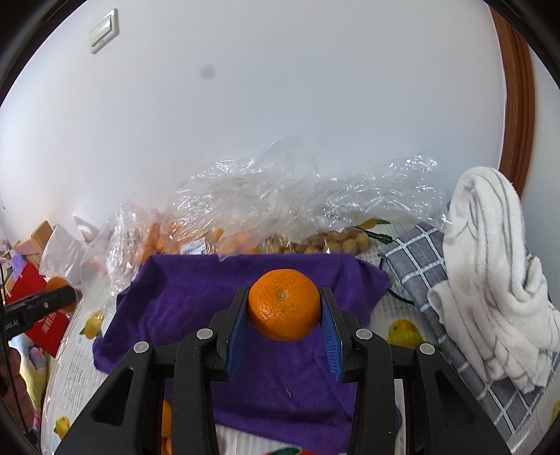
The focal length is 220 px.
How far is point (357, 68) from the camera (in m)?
0.228
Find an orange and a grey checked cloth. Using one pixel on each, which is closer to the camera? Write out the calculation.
Orange: pixel (284, 303), depth ≈ 9.8 cm
Grey checked cloth: pixel (417, 259), depth ≈ 23.0 cm
Depths: 9.8 < 23.0
Closer: orange
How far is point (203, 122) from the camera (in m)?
0.297
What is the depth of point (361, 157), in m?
0.317
